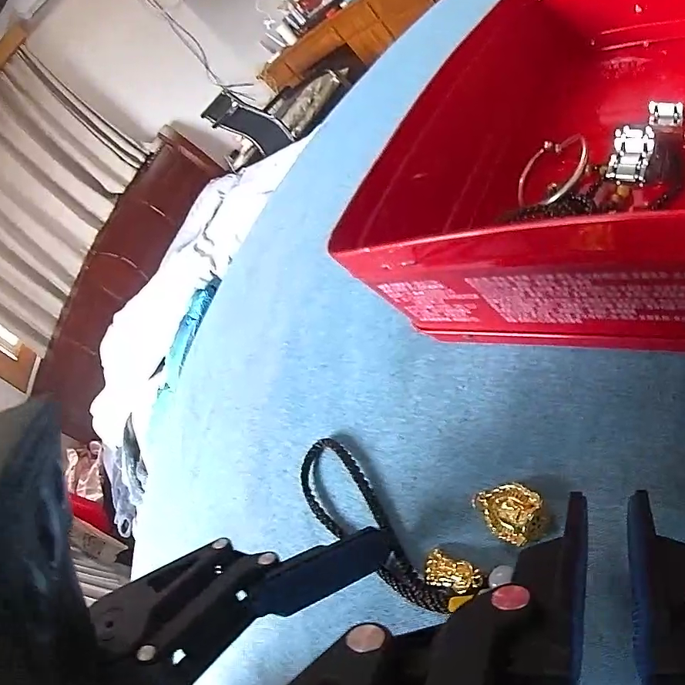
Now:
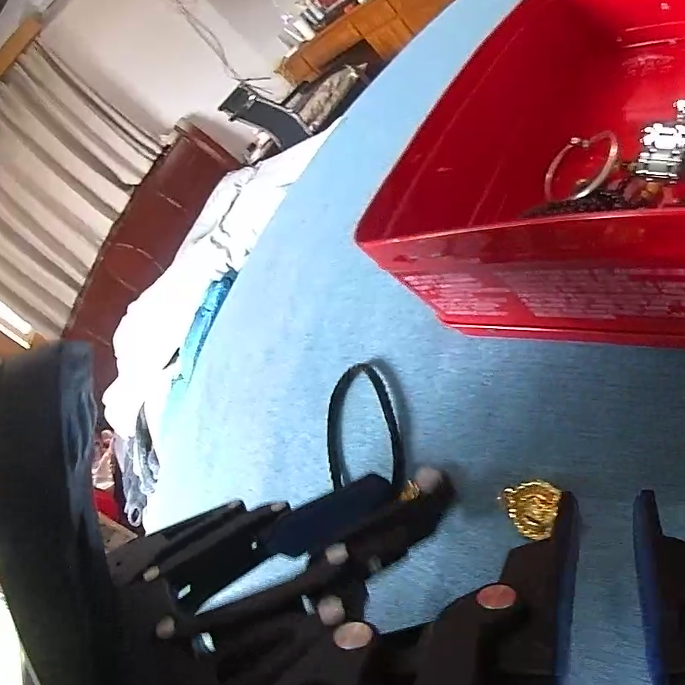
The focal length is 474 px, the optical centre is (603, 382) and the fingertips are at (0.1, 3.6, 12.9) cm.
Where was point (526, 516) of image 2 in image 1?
[501, 519]
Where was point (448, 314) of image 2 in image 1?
[422, 321]
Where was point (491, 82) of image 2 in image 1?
[464, 89]
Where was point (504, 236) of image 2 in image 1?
[476, 243]
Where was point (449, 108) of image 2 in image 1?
[424, 114]
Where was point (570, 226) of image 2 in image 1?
[540, 232]
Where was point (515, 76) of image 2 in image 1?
[488, 82]
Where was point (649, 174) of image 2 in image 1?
[619, 178]
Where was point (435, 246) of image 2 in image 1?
[408, 255]
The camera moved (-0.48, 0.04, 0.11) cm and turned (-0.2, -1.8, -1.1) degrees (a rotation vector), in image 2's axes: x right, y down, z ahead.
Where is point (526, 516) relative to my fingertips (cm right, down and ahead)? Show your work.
Same point in image 1: (501, 519)
Lens distortion: too large to triangulate
Depth ≈ 15.2 cm
Right of the camera ≈ -2.5 cm
Down from the camera ≈ 4.5 cm
Offset = (right, down, depth) - fingertips = (-2.5, 4.5, 15.2) - (0.1, 3.6, 12.9) = (-2.6, 0.9, 2.3) cm
Between the fingers? no
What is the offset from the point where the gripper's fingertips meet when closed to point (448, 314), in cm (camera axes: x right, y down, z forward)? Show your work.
Same point in image 1: (422, 321)
Lens distortion: small
Without the rotation = (422, 321) rotated by (0.2, 1.8, 1.1) degrees = (440, 317)
Shift in x = 440 - 448 = -8 px, too small to triangulate
Depth ≈ 18.0 cm
Right of the camera ≈ -6.1 cm
Down from the camera ≈ -2.7 cm
Offset = (right, down, depth) - fingertips = (-6.1, -2.7, 18.0) - (0.1, 3.6, 12.9) = (-6.2, -6.3, 5.1) cm
Between the fingers? no
